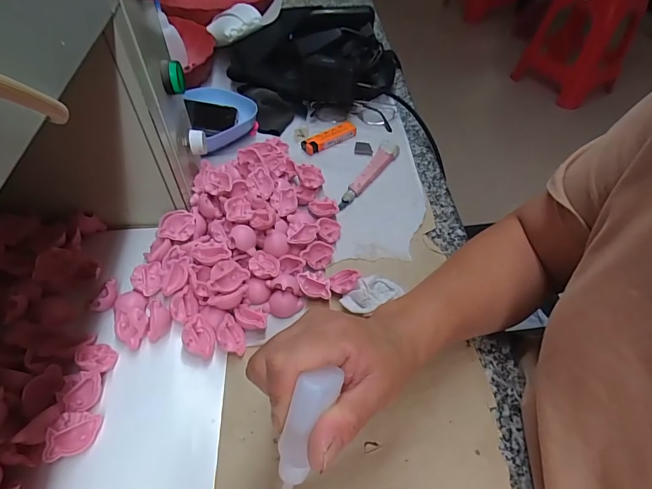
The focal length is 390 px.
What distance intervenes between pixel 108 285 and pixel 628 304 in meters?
0.39

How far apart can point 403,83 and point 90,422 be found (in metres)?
0.62

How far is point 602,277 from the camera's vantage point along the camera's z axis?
23.8 centimetres

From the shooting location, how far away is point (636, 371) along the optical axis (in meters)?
0.21

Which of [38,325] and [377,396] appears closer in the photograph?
[377,396]

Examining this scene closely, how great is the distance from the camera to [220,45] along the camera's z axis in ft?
2.19

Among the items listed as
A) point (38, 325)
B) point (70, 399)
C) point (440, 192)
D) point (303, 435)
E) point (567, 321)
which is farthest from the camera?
point (440, 192)

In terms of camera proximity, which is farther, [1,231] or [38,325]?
[1,231]

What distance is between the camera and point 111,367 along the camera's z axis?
316 mm

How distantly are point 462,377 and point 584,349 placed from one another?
113mm

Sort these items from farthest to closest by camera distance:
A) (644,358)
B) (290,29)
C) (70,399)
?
1. (290,29)
2. (70,399)
3. (644,358)

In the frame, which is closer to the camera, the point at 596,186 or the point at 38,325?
the point at 596,186

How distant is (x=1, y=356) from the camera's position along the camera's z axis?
0.30 meters

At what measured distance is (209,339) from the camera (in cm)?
34.2

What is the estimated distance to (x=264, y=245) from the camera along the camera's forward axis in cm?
39.6

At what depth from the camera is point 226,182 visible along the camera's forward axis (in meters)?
0.42

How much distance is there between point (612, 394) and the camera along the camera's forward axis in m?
0.22

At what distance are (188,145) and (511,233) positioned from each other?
33.7 centimetres

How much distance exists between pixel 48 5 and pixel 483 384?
0.48 m

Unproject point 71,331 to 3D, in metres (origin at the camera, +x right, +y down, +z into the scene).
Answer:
(-0.218, 0.076, 0.339)

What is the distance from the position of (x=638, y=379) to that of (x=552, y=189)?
154 millimetres

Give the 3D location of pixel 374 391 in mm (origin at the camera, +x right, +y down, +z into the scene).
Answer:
(27, 82, 214)

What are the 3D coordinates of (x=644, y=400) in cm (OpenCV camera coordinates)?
(17.5, 8.6, 20.7)
